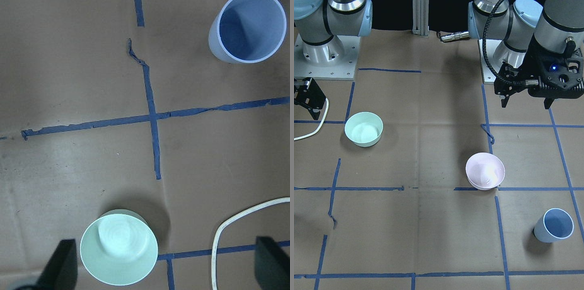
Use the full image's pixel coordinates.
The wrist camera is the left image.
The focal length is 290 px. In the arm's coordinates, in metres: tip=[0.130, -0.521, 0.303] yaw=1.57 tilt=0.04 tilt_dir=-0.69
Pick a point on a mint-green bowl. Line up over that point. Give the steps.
Mint-green bowl: pixel (120, 246)
Spot straight below the gripper: (155, 152)
Gap right in the picture ~ -0.061 m
Gap up in the picture ~ -0.162 m
Picture right, in the arm's axes = (cos(yaw), sin(yaw)) = (cos(1.57), sin(1.57)) = (0.001, 1.000)
Picture up, in the arm's axes = (-sin(yaw), cos(yaw)) = (-1.000, 0.001)
Move = gap right * picture right + gap up * picture up = -0.061 * (0.001, 1.000) + (-0.162) * (-1.000, 0.001) = (0.162, -0.061) m
Target = tip + move = (0.130, -0.521) + (0.162, -0.061) = (0.292, -0.582) m
Length of the move = sqrt(0.162**2 + (-0.061)**2) = 0.173 m
Lined up already (within 0.02 m)? 0.173 >= 0.02, so no
